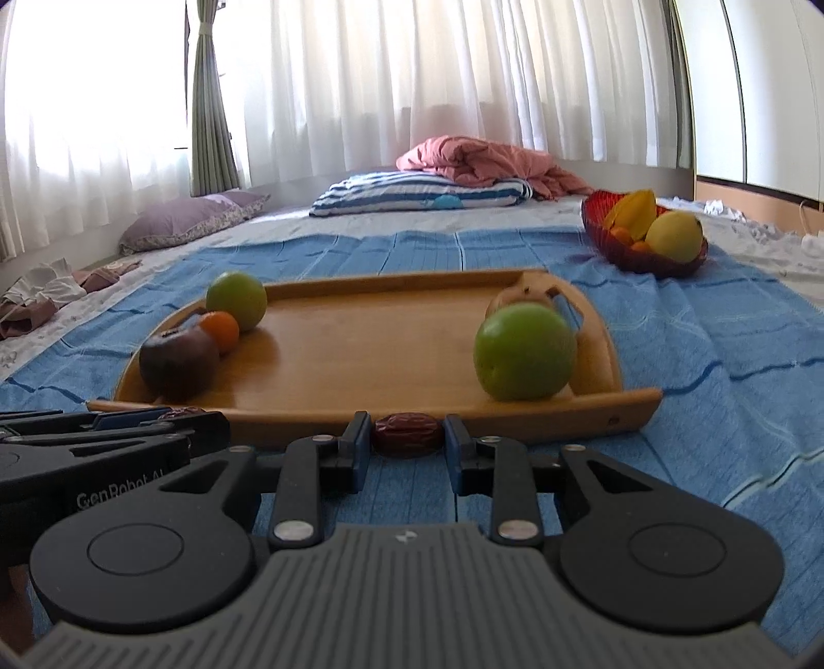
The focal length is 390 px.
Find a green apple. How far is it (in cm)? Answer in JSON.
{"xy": [525, 345], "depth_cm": 19.4}
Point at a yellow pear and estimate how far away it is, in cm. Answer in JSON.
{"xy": [676, 235], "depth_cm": 42.2}
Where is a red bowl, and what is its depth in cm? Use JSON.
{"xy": [599, 203], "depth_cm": 55.7}
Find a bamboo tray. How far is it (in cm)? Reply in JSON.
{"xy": [333, 349], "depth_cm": 30.9}
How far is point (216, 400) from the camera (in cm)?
25.0
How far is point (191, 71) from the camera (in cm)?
129.6
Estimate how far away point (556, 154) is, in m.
1.522
